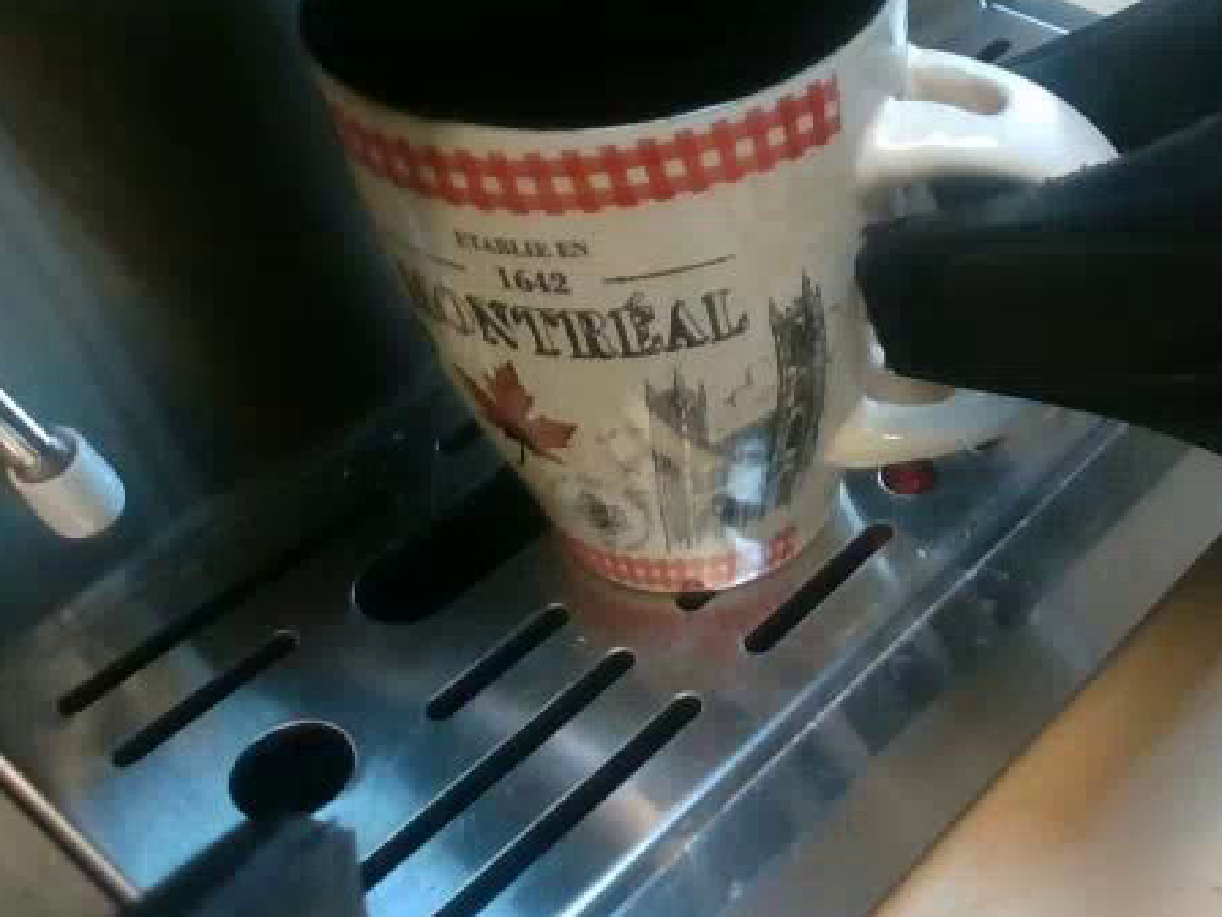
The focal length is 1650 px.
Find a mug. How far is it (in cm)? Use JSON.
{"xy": [669, 345], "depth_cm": 22.5}
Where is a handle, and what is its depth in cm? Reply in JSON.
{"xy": [972, 118], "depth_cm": 22.3}
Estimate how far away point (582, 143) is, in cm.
19.8
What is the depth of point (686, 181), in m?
0.205
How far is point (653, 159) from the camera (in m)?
0.201
